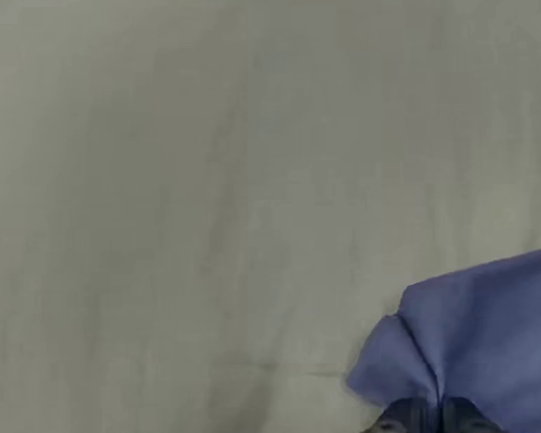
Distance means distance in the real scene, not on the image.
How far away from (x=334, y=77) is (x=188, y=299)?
0.113 meters

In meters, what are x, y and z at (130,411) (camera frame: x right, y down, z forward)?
(-0.053, 0.064, 0.126)

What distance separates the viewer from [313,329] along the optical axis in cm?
11.9

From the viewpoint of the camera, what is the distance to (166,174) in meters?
0.174

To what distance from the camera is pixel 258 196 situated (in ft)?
0.498

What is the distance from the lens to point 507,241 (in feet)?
0.367

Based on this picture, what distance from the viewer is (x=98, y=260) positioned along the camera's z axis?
6.43 inches

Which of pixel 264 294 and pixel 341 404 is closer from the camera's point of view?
pixel 341 404

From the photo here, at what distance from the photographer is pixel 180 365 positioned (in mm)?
128

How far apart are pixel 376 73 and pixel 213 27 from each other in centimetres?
11.7

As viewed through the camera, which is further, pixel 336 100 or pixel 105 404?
pixel 336 100

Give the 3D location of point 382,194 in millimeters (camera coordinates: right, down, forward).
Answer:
(39, -8, 135)

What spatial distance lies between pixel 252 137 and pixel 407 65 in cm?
7.7

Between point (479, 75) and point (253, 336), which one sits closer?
point (253, 336)

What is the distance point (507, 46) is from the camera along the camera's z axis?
0.157m

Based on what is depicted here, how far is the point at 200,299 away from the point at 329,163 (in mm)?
68

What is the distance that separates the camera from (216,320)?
13.2 centimetres

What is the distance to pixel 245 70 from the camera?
196 mm

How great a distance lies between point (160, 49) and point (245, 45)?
64 millimetres

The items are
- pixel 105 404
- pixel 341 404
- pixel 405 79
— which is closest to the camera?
pixel 341 404

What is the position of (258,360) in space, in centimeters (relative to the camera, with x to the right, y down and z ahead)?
(-0.6, 4.4, 12.0)

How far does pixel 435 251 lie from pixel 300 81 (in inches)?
4.09

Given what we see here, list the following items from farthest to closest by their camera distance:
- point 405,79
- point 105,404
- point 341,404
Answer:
point 405,79 → point 105,404 → point 341,404
